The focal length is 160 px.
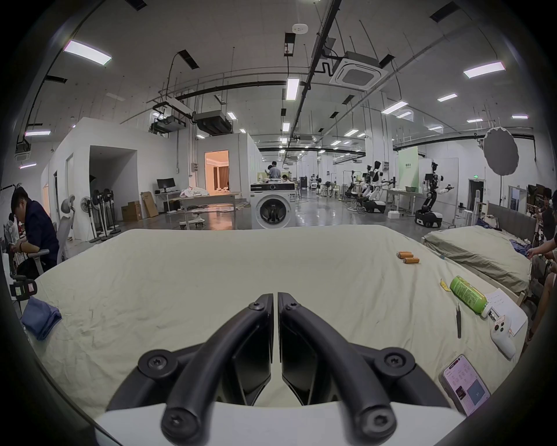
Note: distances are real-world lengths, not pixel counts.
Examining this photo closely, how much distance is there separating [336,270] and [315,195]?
7.219 meters

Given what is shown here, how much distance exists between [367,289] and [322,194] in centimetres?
755.5

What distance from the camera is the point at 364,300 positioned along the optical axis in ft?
1.184

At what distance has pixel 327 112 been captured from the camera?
24.194ft

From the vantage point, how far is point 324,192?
757.3 centimetres

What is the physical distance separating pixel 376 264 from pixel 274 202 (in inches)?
70.58

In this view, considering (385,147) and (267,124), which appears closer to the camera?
(385,147)

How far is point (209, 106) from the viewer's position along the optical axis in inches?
254.21

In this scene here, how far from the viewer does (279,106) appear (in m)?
7.318

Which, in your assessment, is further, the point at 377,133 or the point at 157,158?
the point at 377,133

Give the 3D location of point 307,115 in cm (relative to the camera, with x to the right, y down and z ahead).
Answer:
(151.8, -578.0, 753.7)

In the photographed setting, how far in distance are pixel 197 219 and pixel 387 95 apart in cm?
907.2

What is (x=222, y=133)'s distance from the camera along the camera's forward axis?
20.581ft

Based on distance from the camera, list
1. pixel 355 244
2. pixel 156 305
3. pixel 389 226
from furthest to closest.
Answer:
pixel 389 226 > pixel 355 244 > pixel 156 305

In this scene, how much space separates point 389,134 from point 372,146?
1100 millimetres

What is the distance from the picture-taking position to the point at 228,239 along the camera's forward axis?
33.82 inches

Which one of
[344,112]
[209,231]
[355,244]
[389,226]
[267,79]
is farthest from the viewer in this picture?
[344,112]

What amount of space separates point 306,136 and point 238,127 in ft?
12.104

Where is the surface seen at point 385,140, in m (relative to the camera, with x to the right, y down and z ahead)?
(4.580, -3.576, 5.557)

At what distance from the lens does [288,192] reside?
209.8 centimetres

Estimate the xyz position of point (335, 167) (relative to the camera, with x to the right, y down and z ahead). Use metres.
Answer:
(2.787, -2.738, 7.501)

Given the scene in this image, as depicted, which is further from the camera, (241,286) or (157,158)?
(157,158)

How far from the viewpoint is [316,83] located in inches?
197.81
